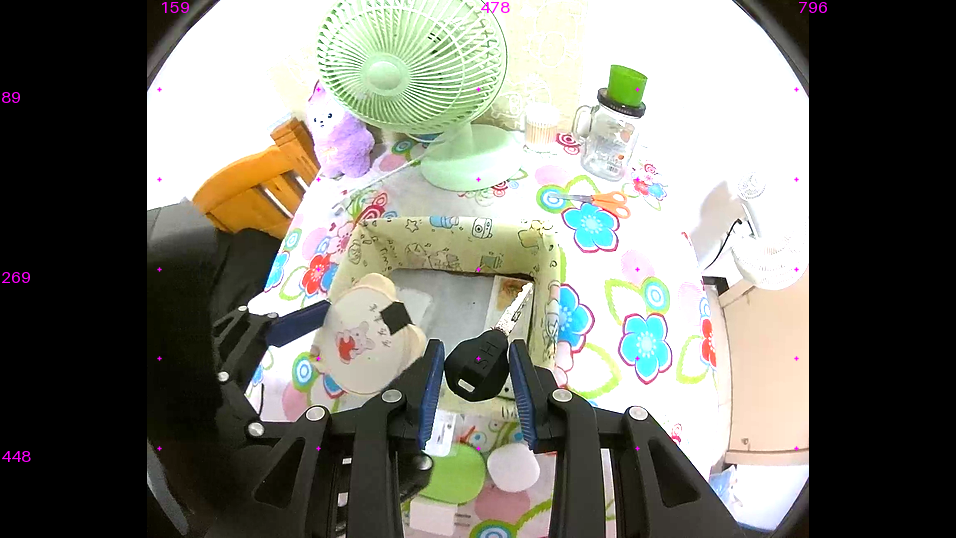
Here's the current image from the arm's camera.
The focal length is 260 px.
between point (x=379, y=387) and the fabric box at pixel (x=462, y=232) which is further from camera The fabric box at pixel (x=462, y=232) is further.
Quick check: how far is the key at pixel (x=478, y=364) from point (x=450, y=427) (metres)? About 0.106 metres.
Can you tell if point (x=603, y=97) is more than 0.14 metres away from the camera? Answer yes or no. Yes.
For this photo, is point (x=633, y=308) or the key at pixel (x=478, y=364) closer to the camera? That's the key at pixel (x=478, y=364).
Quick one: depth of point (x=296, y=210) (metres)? Maybe 0.605 metres.
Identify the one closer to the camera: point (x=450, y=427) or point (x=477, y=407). Point (x=477, y=407) is closer to the camera.
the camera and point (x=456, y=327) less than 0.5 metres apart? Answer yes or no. Yes.
